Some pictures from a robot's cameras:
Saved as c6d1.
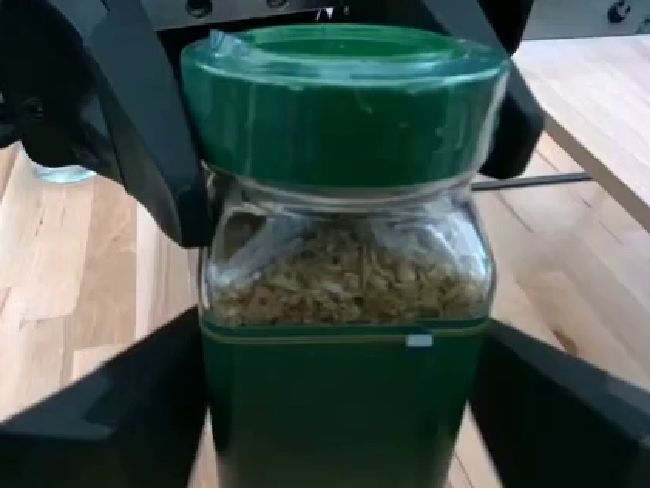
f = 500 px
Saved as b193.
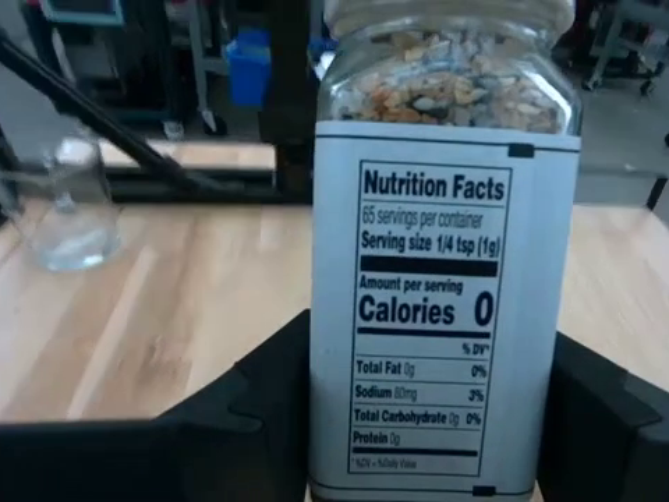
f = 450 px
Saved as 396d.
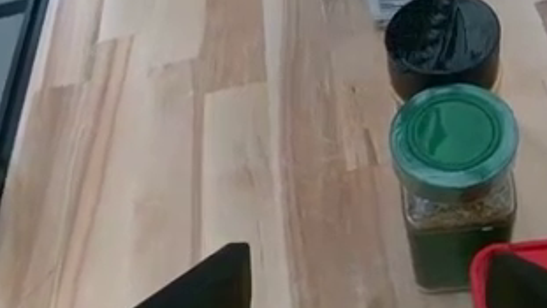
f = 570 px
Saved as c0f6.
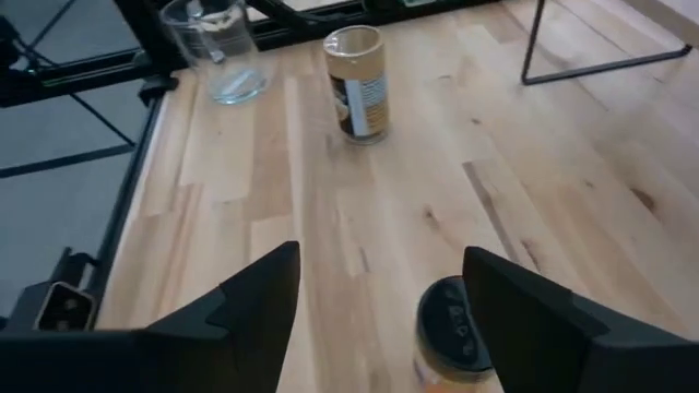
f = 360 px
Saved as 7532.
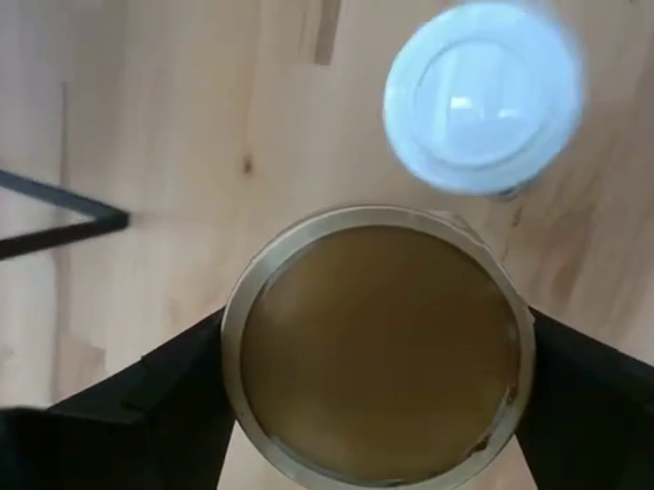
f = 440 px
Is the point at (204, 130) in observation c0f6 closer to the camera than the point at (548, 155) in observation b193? No
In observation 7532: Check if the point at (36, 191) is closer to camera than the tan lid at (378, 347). No
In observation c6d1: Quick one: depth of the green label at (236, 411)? 7.7 cm
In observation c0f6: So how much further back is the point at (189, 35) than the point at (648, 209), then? 11.2 cm
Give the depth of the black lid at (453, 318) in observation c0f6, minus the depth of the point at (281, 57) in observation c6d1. 10.2 cm
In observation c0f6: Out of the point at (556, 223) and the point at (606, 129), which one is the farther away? The point at (606, 129)
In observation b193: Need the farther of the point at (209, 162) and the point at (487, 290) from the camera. The point at (209, 162)
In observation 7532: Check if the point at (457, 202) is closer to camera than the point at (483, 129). No
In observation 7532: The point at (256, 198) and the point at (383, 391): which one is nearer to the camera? The point at (383, 391)
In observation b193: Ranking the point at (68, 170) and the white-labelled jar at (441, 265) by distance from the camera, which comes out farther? The point at (68, 170)
